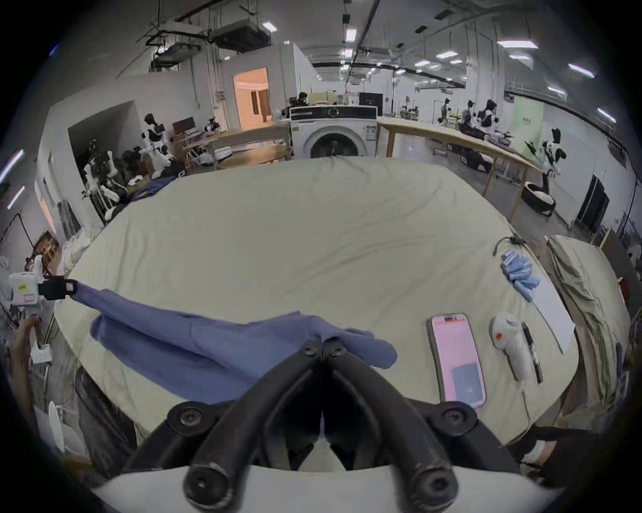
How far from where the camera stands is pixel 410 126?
1004 millimetres

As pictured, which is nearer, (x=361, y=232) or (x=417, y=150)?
(x=361, y=232)

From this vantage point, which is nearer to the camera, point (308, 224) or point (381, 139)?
point (308, 224)

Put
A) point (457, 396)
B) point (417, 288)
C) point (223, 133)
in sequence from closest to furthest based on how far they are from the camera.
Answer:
point (457, 396), point (417, 288), point (223, 133)

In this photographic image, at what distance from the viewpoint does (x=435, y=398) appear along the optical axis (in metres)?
0.182

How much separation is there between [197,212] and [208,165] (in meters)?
3.738

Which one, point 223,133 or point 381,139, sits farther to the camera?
point 223,133

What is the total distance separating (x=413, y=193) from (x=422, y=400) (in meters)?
0.583

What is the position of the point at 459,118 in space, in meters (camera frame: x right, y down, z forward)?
(4.311, -4.289, 3.797)

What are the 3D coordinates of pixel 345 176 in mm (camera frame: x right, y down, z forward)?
(92, -303, 672)

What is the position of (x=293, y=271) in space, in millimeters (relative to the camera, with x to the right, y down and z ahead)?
(-52, 29, 358)

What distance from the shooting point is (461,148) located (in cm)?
327.8

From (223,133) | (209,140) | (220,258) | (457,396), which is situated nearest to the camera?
(457,396)

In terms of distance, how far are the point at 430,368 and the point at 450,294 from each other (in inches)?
5.88

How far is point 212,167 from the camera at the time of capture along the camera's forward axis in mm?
3080

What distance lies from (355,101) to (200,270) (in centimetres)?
138.3

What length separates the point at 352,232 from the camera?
43.1cm

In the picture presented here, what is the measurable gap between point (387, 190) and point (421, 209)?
0.451ft

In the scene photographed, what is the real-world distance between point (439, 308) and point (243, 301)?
34.6cm

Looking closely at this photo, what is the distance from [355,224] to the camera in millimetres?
451

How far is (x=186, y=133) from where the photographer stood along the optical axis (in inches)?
136.18

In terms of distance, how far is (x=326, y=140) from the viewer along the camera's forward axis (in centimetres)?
119.0

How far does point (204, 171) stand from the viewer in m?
3.020
